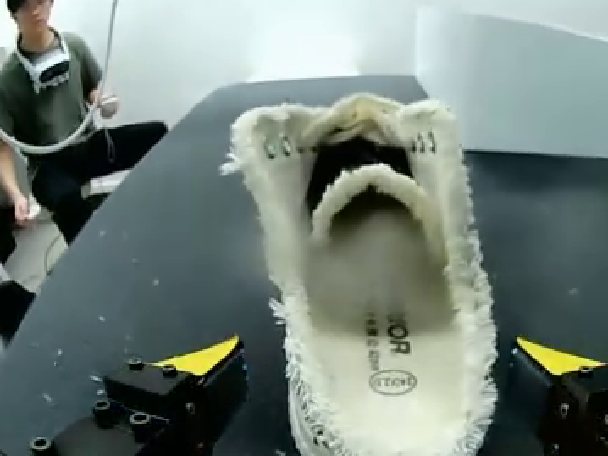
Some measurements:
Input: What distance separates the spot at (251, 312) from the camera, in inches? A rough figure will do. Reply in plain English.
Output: From the lens, the spot at (251, 312) is about 7 inches away.
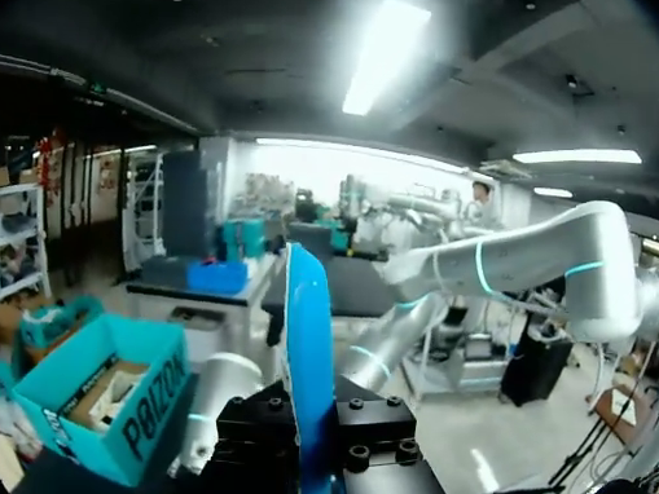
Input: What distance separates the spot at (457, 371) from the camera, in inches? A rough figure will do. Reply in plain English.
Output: From the lens, the spot at (457, 371) is about 64 inches away.
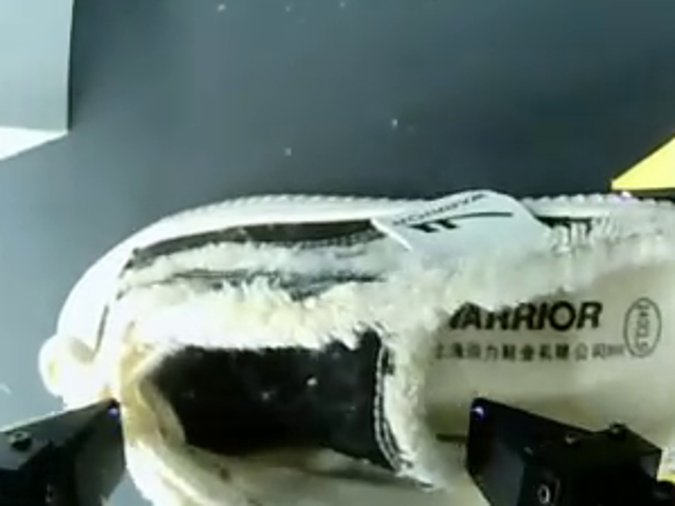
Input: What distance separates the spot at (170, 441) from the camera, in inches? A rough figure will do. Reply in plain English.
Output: From the lens, the spot at (170, 441) is about 5 inches away.
